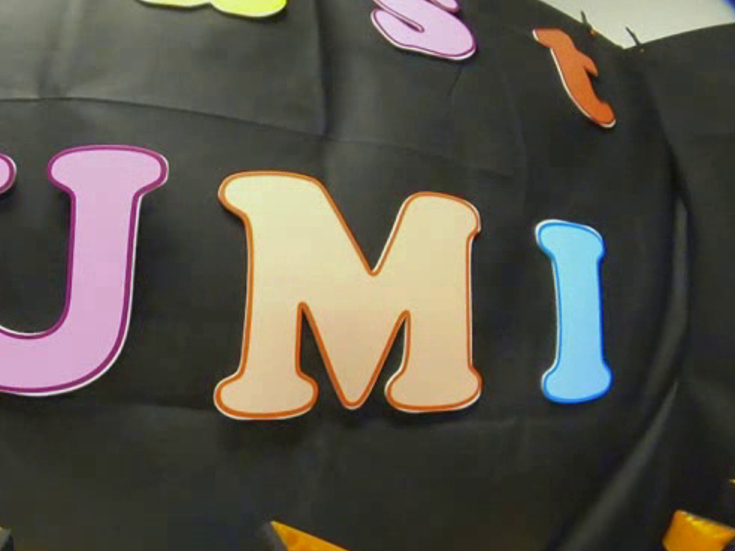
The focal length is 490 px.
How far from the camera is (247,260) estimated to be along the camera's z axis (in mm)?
486

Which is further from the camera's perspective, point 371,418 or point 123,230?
point 371,418

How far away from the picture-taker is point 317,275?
1.683 ft

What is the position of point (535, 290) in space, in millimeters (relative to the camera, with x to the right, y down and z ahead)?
(244, 15, 650)

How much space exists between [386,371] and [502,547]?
1.299 feet

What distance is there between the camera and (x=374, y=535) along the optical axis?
20.37 inches

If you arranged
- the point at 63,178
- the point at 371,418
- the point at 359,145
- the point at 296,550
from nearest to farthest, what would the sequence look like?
the point at 296,550
the point at 63,178
the point at 371,418
the point at 359,145

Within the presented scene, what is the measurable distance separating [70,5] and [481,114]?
615mm

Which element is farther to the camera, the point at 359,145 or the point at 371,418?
the point at 359,145

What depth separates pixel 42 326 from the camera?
390mm

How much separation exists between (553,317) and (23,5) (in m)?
0.906

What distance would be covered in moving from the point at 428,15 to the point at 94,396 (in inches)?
33.38

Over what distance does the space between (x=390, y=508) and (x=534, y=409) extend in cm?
25.1

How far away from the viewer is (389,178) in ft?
1.901

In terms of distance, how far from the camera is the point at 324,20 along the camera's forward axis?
2.092ft

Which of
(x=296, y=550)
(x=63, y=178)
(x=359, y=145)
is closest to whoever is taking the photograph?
(x=296, y=550)

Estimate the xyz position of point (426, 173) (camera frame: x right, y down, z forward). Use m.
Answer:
(0.084, -0.144, 0.605)

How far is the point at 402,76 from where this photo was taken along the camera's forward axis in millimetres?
643

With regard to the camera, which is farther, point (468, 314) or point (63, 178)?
point (468, 314)

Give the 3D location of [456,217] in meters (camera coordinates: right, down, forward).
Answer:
(0.118, -0.083, 0.605)

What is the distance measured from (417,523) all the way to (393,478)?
3.60 inches

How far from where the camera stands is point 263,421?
0.471 m

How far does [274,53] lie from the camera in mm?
576
